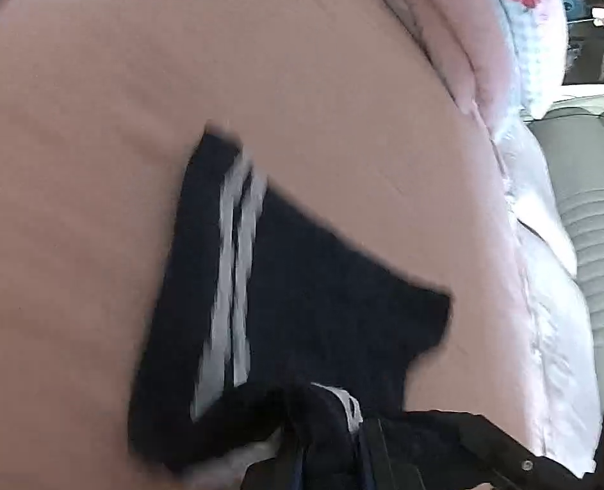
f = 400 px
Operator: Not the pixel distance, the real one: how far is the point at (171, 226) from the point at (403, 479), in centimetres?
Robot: I'd say 16.0 centimetres.
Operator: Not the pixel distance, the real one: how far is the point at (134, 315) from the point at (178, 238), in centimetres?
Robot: I'd say 4.7 centimetres.
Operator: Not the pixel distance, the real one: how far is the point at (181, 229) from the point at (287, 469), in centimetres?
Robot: I'd say 13.9 centimetres.
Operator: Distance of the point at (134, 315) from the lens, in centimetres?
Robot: Depth: 16.2 centimetres.
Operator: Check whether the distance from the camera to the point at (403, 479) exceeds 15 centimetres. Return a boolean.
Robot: false
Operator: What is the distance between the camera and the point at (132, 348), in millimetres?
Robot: I'd estimate 156 millimetres.
